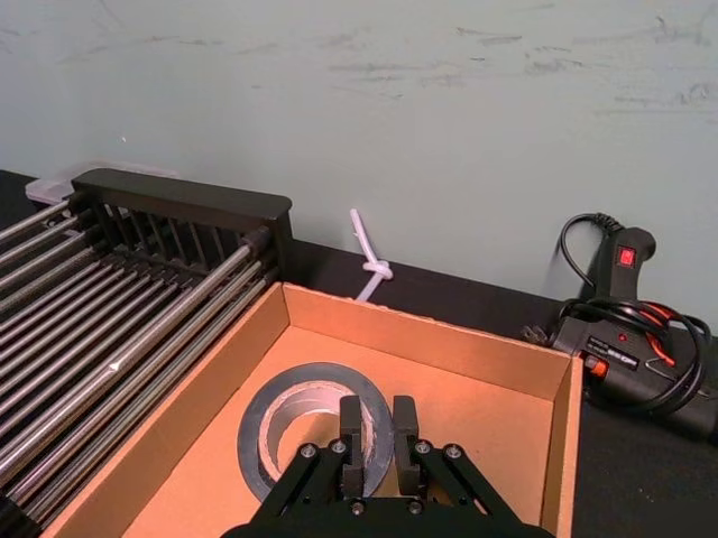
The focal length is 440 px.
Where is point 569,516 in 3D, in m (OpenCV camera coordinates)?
(0.086, 0.100, 0.180)

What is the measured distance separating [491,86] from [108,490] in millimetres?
315

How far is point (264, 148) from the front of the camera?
0.402 meters

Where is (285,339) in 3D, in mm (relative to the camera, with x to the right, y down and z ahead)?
(-57, 48, 331)

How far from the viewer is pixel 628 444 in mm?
245

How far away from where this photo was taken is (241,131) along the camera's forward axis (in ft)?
1.322

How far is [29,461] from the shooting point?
0.601 feet

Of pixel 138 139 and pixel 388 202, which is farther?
pixel 138 139

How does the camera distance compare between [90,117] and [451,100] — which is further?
[90,117]

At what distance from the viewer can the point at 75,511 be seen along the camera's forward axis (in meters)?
0.195

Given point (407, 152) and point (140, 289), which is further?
point (140, 289)

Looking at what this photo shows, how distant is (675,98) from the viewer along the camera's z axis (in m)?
0.247

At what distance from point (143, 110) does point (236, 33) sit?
6.44 inches

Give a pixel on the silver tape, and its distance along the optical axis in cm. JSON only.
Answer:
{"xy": [301, 382], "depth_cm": 18.5}

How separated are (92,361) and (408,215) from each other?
263 millimetres

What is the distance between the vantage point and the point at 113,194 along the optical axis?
0.363 meters

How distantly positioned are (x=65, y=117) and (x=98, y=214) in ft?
0.733

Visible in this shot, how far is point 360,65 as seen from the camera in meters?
0.316
